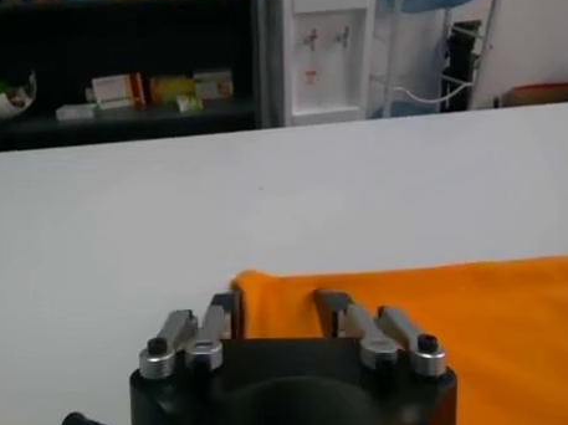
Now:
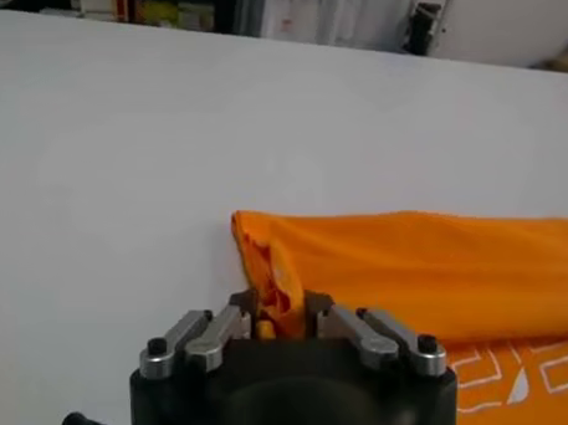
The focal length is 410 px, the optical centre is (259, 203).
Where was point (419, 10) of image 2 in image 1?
[456, 30]
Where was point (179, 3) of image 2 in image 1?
[194, 74]
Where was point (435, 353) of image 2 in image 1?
on the gripper
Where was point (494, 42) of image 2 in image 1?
[548, 47]
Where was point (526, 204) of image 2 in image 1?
out of view
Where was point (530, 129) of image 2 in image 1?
out of view
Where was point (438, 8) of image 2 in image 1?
[478, 24]
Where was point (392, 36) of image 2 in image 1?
[430, 63]
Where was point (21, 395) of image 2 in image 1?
out of view
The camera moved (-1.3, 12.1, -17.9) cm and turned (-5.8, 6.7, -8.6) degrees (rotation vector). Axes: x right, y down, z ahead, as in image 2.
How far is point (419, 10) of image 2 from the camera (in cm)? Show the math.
Match in image 1: (456, 30)
Lens distortion: small
With the camera's turn undone = (456, 30) rotated by (5.8, -6.7, 8.6) degrees = (433, 18)
Parallax in x = 433 - 419 = 14 px
Pixels from centre = 433 - 259 = 174 px
Depth = (focal length × move right - pixels from centre × move ahead) / parallax = (410 × (-1.3) - 174 × (-17.9)) / 14 = (-533 - (-3114.6)) / 14 = 2581.6 / 14 = 184.4 cm
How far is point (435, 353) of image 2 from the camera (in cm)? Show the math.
Match in image 1: it moves with the camera, so can't triangulate
Depth by eye ≈ 15.5 cm
